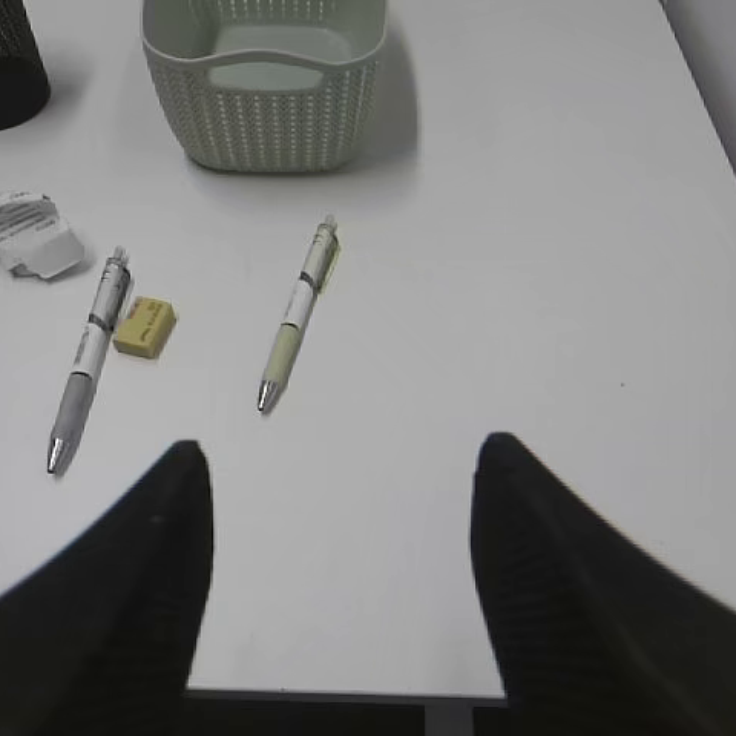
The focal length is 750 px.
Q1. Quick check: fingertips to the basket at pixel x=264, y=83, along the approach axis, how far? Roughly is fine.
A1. About 15 in.

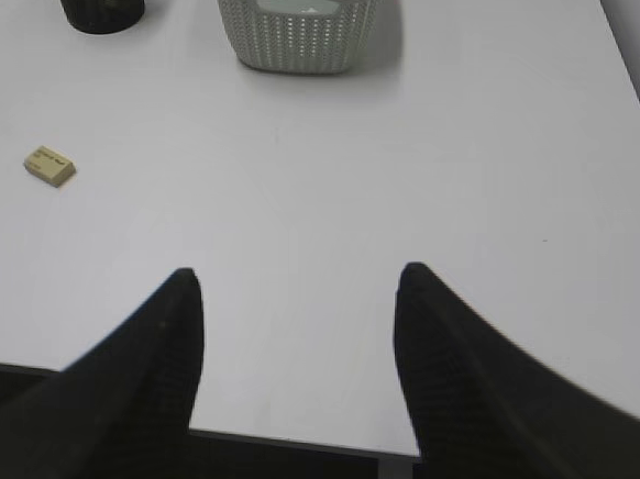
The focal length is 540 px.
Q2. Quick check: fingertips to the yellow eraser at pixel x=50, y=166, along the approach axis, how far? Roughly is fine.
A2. About 11 in.

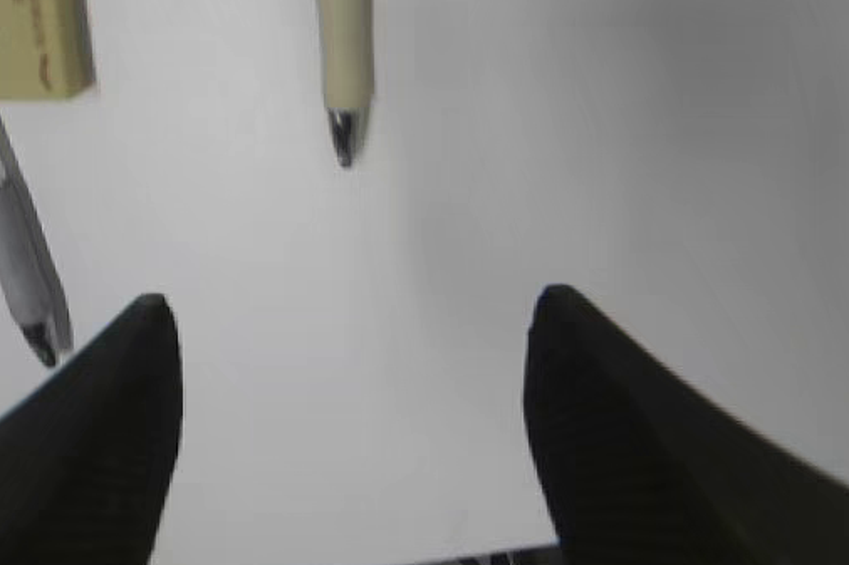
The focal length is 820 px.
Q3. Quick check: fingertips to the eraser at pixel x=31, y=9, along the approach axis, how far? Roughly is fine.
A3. About 4 in.

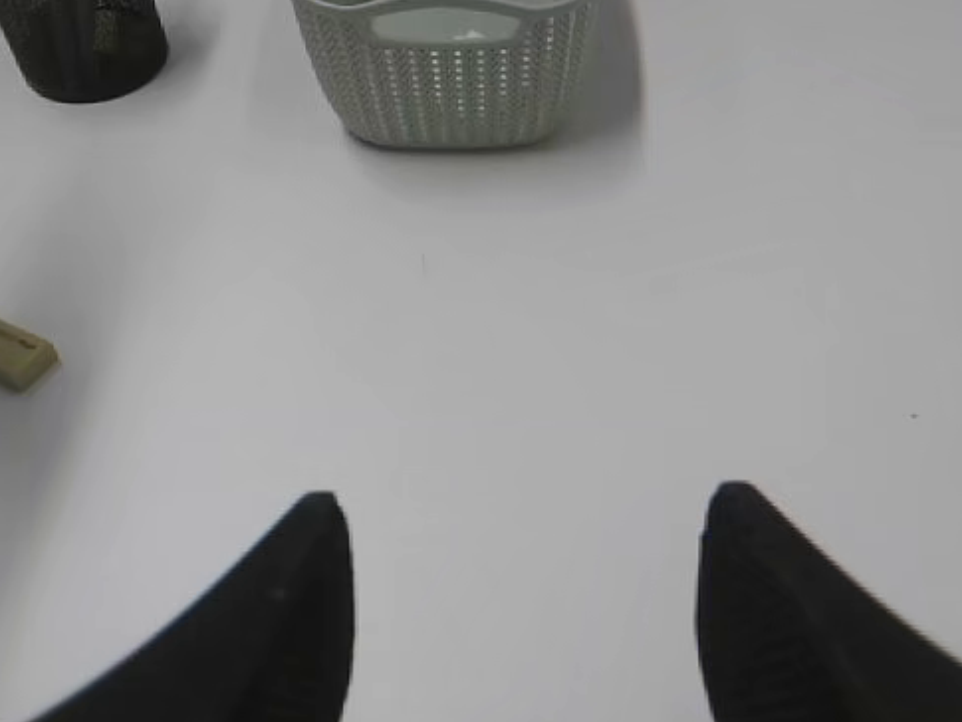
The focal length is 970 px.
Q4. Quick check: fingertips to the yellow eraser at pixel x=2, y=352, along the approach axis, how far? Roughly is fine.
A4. About 11 in.

